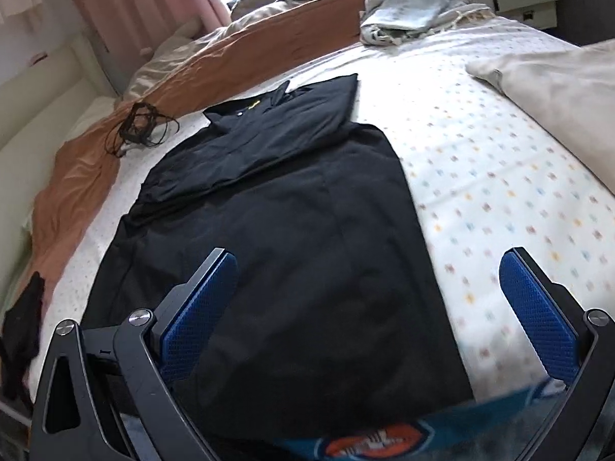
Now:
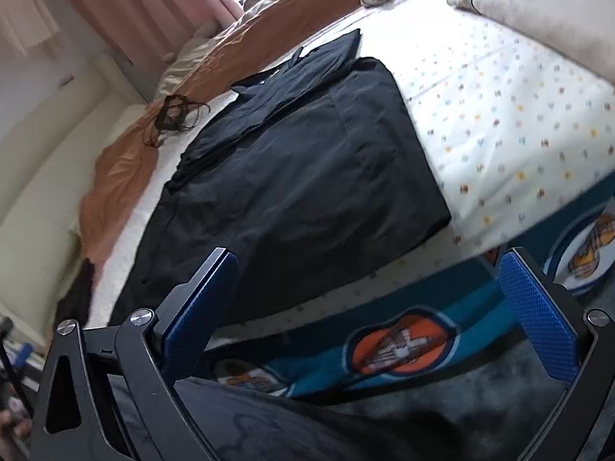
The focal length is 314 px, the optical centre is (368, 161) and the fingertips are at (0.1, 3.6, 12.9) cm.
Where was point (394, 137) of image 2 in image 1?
[408, 273]
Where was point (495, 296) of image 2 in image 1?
[476, 415]
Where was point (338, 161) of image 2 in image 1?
[335, 284]
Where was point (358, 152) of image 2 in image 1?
[361, 280]
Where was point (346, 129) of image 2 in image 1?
[343, 234]
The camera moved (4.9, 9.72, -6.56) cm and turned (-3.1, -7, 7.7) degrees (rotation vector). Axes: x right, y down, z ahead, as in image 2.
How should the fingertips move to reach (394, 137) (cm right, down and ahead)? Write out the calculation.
In image 1: (408, 273)
Lens distortion: small
With the camera's turn undone = (408, 273) rotated by (3.1, 7, -7.7) degrees = (460, 248)
Shift in y = 248 - 137 = 111 px
Pixels from centre = 248 - 161 = 87 px
Depth = (focal length * move down - pixels from centre * move ahead) / shift = (314 * 9.72 - 87 * (-6.56)) / 111 = (3052.08 - (-570.72)) / 111 = 3622.8 / 111 = 32.6 cm
Right of the camera = (x - centre x) * depth / focal length = (394 - 368) * 32.6 / 314 = 2.7 cm
Down from the camera = (y - centre y) * depth / focal length = (137 - 161) * 32.6 / 314 = -2.5 cm
Offset = (right, down, depth) - fingertips = (2.7, -2.5, 32.6) - (0.1, 3.6, 12.9) = (2.6, -6.1, 19.7) cm
Between the fingers? no
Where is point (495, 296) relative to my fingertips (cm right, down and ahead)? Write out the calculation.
In image 1: (476, 415)
Lens distortion: too large to triangulate
Estimated depth: about 31.2 cm
Right of the camera: about 14.5 cm
Down from the camera: about 15.4 cm
Offset = (right, down, depth) - fingertips = (14.5, 15.4, 31.2) - (0.1, 3.6, 12.9) = (14.4, 11.8, 18.3) cm
Between the fingers? no
